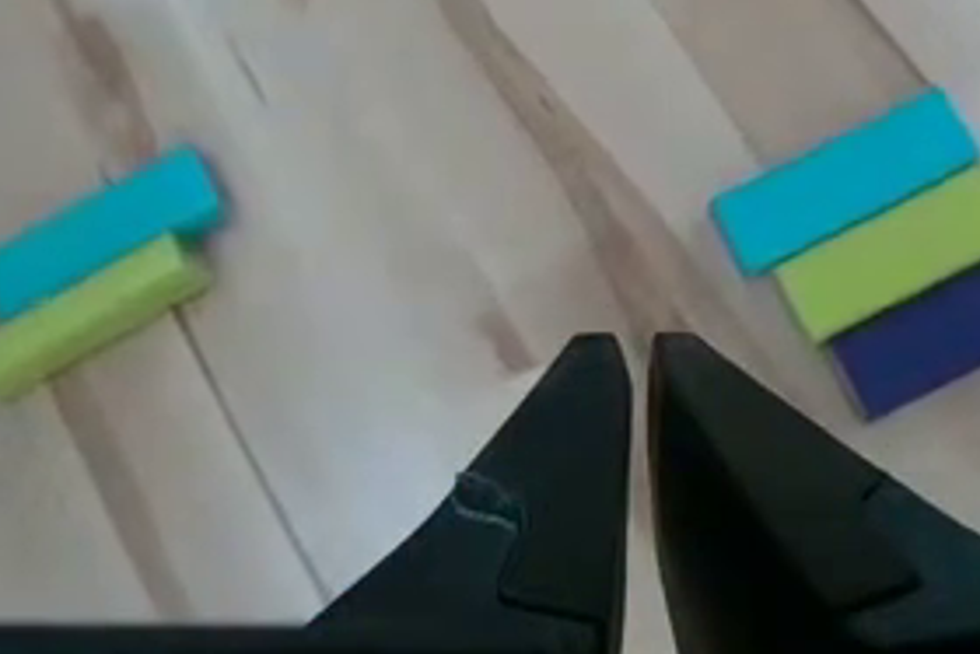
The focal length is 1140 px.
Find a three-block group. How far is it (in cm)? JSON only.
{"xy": [904, 253], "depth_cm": 32.1}
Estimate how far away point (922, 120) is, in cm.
33.0
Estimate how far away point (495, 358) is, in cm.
33.7
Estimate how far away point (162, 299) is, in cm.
33.7
